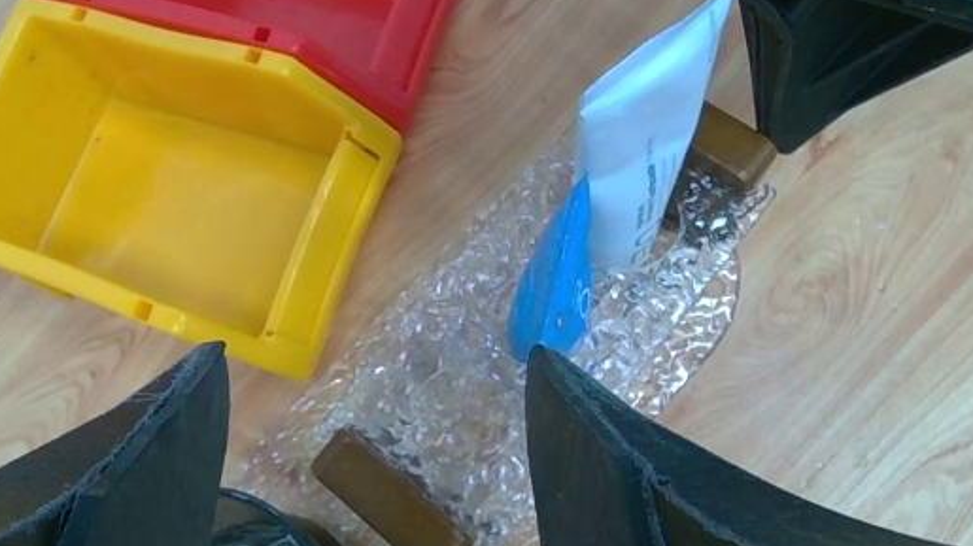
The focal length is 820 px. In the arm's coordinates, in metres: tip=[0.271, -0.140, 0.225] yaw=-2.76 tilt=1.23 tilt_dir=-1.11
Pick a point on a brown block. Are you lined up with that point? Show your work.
Brown block: pixel (371, 484)
Going straight down, the gripper lands at: (489, 469)
Offset right in the image ≈ -0.033 m
Offset up in the image ≈ -0.012 m
Image right, in the arm's axes = (cos(yaw), sin(yaw)) = (cos(-2.76), sin(-2.76)) = (-0.928, -0.372)
Image up, in the arm's axes = (-sin(yaw), cos(yaw)) = (0.372, -0.928)
Move = offset right × image right + offset up × image up = -0.033 × (-0.928, -0.372) + (-0.012) × (0.372, -0.928) = (0.026, 0.023) m
New position = tip + move = (0.271, -0.140) + (0.026, 0.023) = (0.297, -0.117) m
Distance to move = √(0.026² + 0.023²) = 0.035 m
Lined up (within 0.02 m)? 0.035 ≥ 0.02, so no
